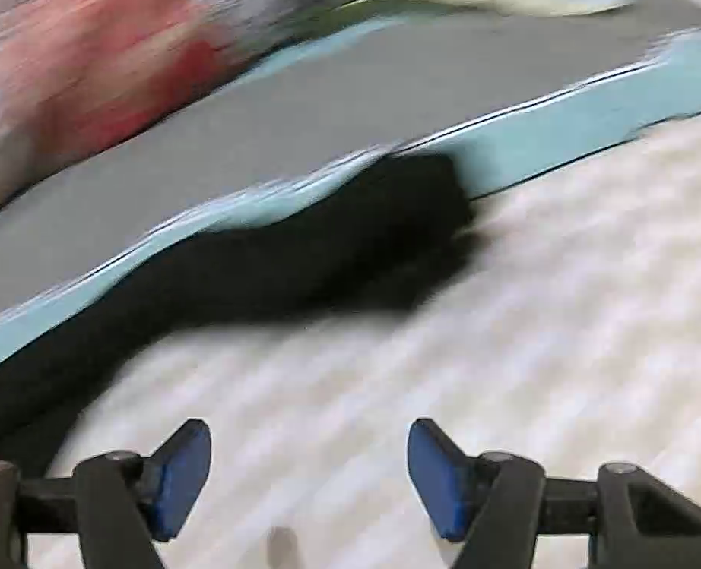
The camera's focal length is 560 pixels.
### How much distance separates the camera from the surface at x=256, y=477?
0.248 m.

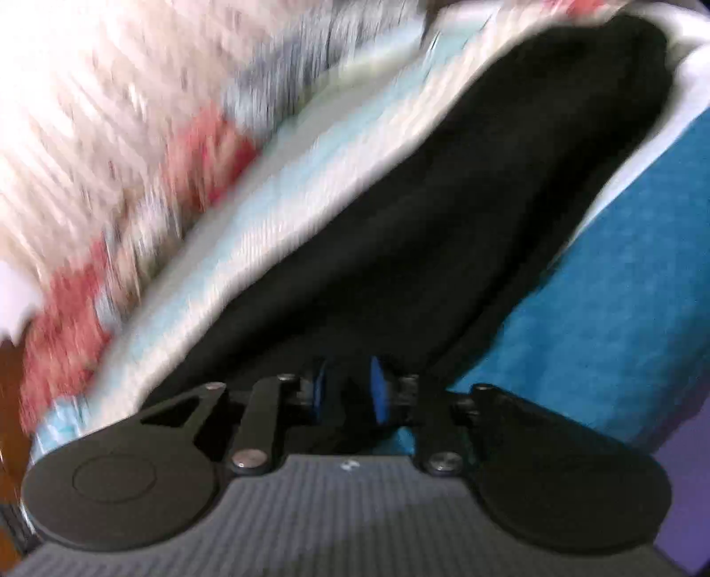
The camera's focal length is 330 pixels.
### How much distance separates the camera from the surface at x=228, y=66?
1.102 m.

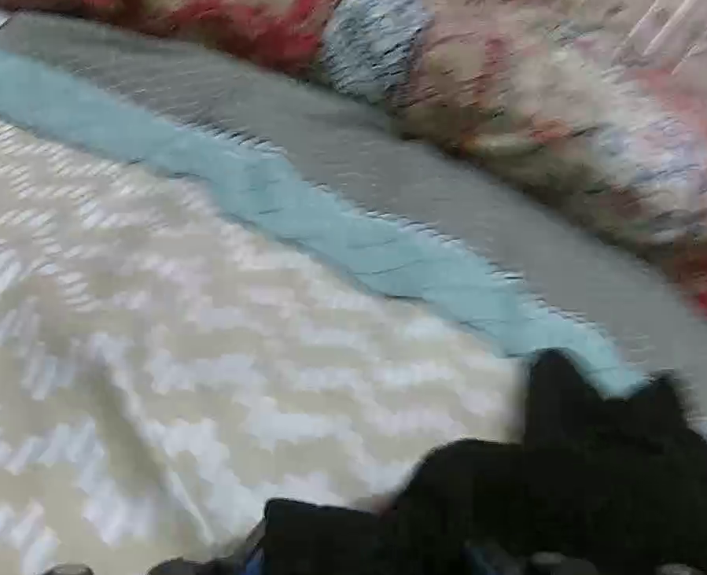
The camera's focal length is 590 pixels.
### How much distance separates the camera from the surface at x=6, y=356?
0.173 m.

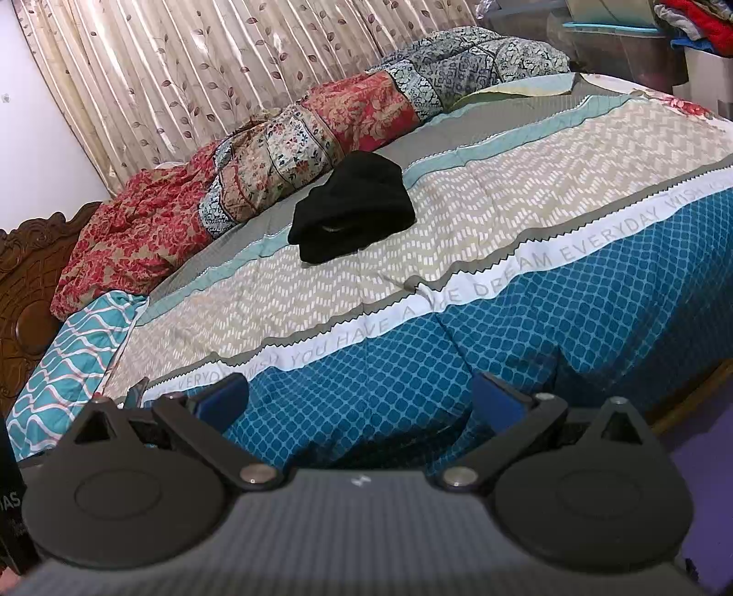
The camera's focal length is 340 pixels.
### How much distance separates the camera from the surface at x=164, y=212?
1.073 m.

